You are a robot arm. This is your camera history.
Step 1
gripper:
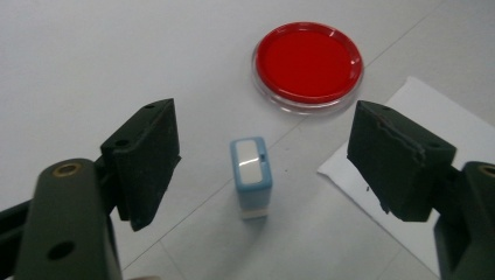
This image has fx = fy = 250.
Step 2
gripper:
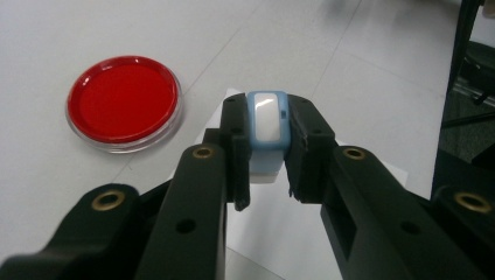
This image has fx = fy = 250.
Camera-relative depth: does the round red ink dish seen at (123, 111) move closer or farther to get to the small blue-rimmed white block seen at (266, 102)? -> closer
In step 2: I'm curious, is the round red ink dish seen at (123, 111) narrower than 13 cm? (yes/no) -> yes
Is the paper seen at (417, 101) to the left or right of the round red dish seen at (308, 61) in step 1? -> right
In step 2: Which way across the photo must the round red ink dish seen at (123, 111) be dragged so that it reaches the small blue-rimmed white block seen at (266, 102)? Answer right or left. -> right
